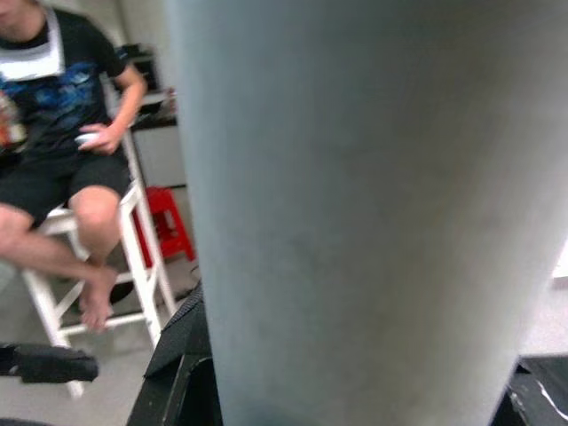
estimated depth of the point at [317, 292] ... 2.1 inches.
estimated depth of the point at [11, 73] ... 38.1 inches.
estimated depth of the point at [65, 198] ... 39.9 inches.
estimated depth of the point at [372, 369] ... 2.3 inches.
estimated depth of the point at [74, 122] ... 41.0 inches.
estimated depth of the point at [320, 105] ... 1.8 inches.
